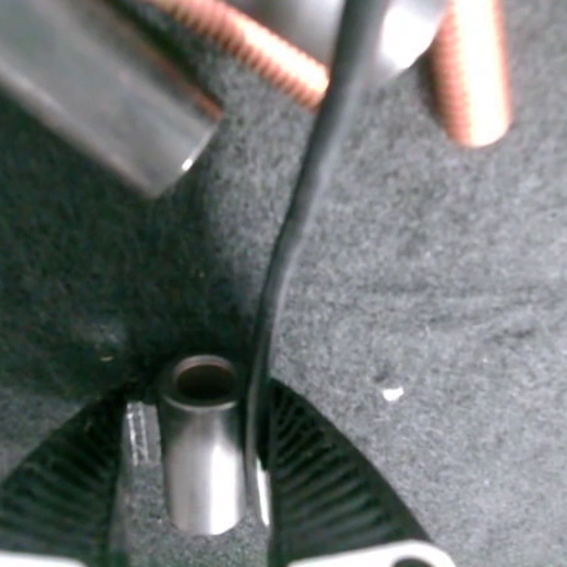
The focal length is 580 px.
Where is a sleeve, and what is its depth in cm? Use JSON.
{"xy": [202, 447], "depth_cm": 11.8}
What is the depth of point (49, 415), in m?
0.16
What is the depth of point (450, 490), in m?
0.18
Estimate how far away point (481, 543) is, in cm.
20.0
